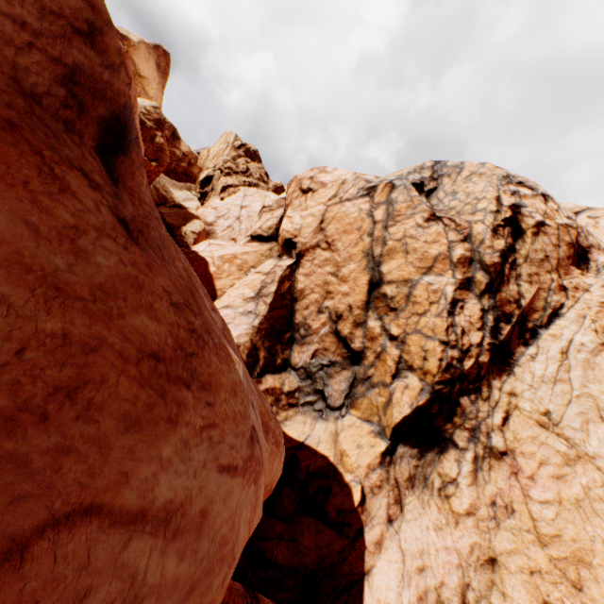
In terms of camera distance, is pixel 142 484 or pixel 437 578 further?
pixel 437 578

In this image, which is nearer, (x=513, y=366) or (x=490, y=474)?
(x=490, y=474)

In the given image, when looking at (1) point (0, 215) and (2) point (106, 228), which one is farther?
(2) point (106, 228)

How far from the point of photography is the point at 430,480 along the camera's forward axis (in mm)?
15109

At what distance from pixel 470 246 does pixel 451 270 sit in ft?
5.78

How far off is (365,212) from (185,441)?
18816 mm

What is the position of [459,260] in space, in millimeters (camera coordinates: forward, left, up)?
(16562, -8618, 2251)

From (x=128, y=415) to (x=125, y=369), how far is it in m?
0.30

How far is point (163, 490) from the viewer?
77.2 inches

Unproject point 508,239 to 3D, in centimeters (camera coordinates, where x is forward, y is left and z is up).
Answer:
(1680, -1147, 349)

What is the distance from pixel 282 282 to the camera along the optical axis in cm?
1969

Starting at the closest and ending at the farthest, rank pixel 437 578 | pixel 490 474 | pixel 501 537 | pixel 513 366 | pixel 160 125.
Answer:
pixel 437 578 → pixel 501 537 → pixel 490 474 → pixel 513 366 → pixel 160 125

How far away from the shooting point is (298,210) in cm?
2283

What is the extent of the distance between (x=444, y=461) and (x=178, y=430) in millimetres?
17147

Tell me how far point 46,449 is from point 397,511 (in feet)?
53.5

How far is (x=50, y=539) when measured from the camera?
4.41 feet

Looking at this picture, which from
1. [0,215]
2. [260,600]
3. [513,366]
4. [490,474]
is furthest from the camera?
[513,366]

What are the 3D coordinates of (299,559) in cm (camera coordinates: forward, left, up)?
(1134, 9, -965)

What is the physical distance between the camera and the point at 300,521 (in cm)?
1276

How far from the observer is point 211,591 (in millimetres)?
2240

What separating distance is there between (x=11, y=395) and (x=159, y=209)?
44.7 m

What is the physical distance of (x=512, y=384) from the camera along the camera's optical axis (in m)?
15.9

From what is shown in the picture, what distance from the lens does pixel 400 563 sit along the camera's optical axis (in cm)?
1188
